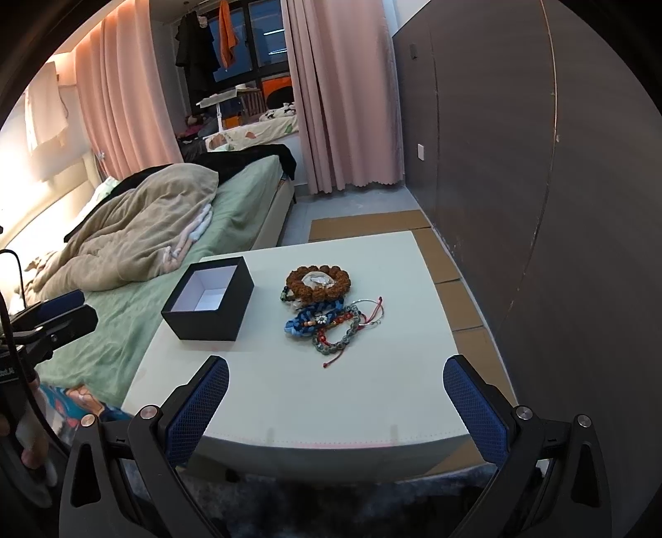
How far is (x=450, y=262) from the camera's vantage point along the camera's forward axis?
1.064 meters

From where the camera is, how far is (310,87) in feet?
4.110

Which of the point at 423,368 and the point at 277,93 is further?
the point at 277,93

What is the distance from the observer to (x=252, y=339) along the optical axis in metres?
0.321

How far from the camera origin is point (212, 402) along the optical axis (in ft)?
0.284

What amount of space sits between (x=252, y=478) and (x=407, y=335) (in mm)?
580

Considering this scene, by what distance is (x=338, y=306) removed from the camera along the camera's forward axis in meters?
0.326

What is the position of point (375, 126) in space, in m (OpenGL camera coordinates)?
(0.271, 1.054, -1.449)

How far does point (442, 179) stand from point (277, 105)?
4.523ft

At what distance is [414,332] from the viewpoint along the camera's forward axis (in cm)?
28.7

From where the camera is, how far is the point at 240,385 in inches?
10.51

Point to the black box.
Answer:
(209,304)

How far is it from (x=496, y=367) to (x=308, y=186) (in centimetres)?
161.3

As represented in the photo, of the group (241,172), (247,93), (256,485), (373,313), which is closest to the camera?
(373,313)

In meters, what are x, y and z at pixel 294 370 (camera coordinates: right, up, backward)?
(-0.045, -0.097, -0.277)

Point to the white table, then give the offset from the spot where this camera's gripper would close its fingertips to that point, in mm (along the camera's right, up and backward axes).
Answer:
(290, 397), offset (-48, -83, -120)

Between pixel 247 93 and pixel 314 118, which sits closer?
pixel 314 118

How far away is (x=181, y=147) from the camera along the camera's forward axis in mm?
1603

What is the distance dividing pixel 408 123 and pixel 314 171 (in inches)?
28.75
